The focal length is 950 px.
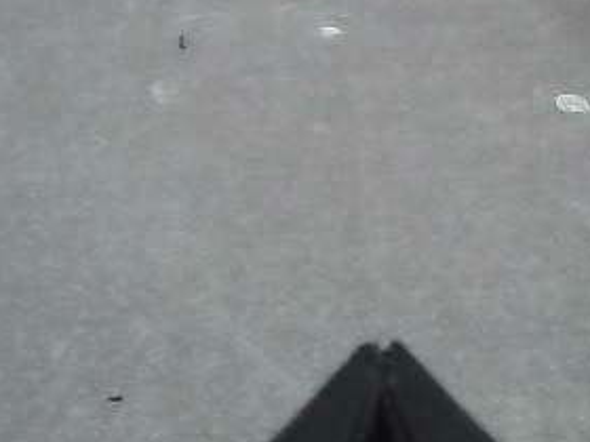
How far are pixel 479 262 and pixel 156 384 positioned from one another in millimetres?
120

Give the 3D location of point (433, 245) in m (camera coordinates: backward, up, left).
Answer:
(-0.346, -0.009, -0.050)

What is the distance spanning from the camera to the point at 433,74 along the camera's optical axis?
456mm

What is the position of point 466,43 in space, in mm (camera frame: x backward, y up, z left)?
(-484, 92, -88)

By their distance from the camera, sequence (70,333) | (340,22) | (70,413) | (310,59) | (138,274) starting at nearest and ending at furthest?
1. (70,413)
2. (70,333)
3. (138,274)
4. (310,59)
5. (340,22)

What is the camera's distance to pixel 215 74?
45.9cm

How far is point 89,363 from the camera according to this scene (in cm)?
30.4

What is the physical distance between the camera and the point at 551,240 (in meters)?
0.346

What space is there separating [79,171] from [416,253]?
142 millimetres

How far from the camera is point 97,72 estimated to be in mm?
463

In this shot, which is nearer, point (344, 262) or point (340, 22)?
point (344, 262)

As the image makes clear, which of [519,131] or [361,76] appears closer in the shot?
[519,131]

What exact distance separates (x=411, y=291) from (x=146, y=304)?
0.292ft

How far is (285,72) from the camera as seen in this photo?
0.460m

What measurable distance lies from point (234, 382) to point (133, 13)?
28.4 cm

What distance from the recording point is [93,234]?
0.357m

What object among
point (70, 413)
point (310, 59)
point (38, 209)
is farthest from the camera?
point (310, 59)

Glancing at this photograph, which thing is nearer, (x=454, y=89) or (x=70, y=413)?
(x=70, y=413)

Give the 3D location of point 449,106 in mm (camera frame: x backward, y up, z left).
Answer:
(-430, 52, -70)

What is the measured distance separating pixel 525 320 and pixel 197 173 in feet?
0.485

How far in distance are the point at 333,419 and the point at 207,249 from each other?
0.244 m

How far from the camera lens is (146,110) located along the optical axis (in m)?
0.431

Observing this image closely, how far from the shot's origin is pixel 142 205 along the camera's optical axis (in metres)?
0.371
